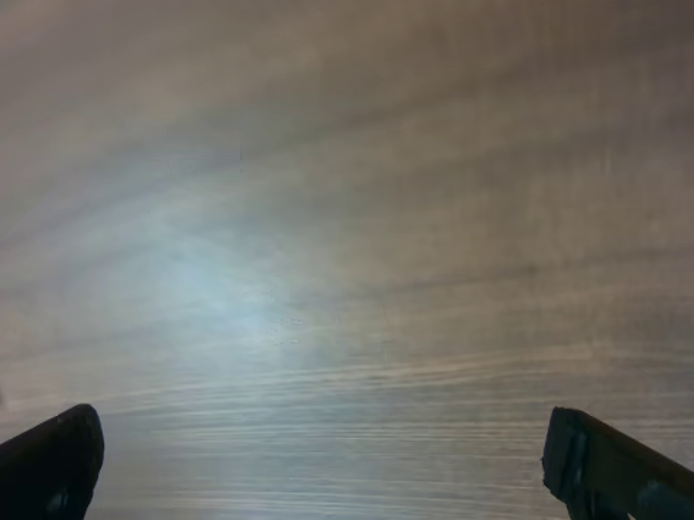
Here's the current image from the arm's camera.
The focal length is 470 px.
- Tell me how far it is between pixel (446, 422) and pixel (185, 142).
A. 72.1 centimetres
B. 25.5 centimetres
C. 121.1 centimetres
D. 42.9 centimetres
- B
- Is pixel (221, 353) further away from the camera than pixel (538, 426)?
A. Yes
B. No
- A
- For the log: distance between pixel (234, 344) and pixel (221, 353)? (in centimetres)
- 1.1 centimetres
- Judging by depth only, is pixel (185, 142) nearer to the viewer than pixel (446, 422)?
A. Yes
B. No
- B
- If you measured straight from pixel (538, 426) to pixel (688, 473) with a ruler, what would you get?
A. 30.4 centimetres
B. 18.0 centimetres
- B
